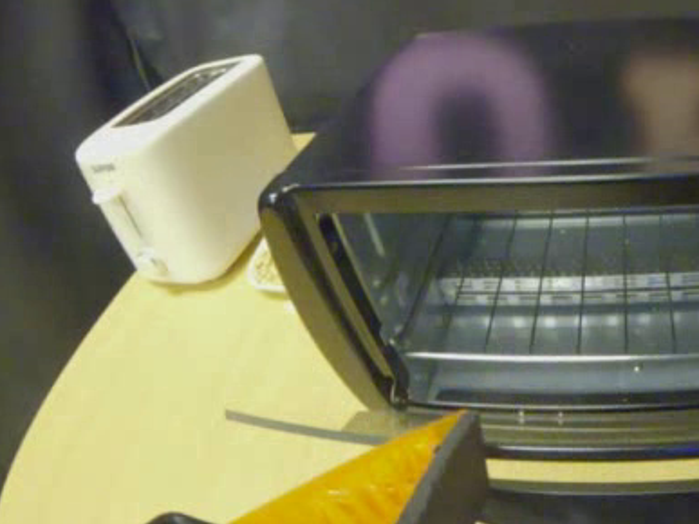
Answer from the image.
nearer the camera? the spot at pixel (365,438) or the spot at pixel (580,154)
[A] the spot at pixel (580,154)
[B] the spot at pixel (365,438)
[A] the spot at pixel (580,154)
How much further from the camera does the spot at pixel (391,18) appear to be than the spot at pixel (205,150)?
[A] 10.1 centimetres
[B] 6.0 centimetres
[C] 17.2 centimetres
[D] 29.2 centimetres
[C] 17.2 centimetres
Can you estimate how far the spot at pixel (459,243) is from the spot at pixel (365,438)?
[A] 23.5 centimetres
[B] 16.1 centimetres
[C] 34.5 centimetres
[B] 16.1 centimetres
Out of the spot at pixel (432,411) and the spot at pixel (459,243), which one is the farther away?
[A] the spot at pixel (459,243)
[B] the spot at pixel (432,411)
[A] the spot at pixel (459,243)
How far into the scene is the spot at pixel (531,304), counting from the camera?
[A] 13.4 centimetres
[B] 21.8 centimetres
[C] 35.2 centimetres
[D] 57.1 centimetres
[C] 35.2 centimetres
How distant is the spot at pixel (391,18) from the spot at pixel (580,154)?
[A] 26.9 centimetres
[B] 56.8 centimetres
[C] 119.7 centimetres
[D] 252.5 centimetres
[B] 56.8 centimetres
